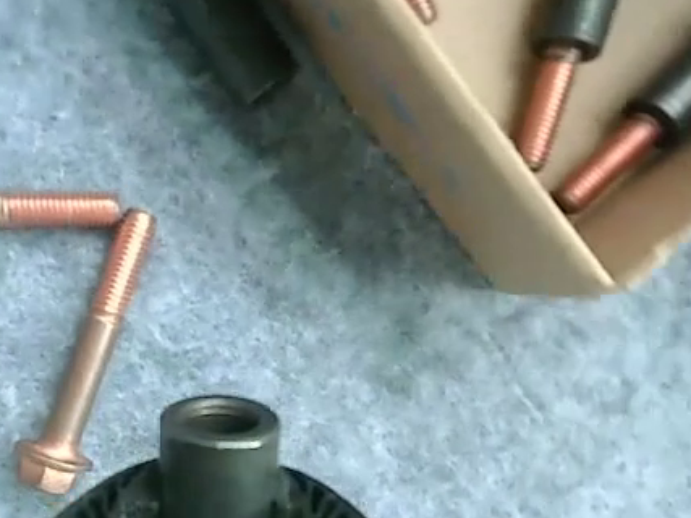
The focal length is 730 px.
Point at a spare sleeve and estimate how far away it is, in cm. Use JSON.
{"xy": [235, 31], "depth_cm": 17.7}
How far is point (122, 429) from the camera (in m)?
0.20
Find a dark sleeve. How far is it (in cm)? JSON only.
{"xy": [217, 517], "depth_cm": 10.4}
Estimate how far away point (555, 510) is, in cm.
21.1
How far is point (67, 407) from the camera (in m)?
0.19
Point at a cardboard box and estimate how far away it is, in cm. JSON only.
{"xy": [449, 170], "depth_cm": 17.4}
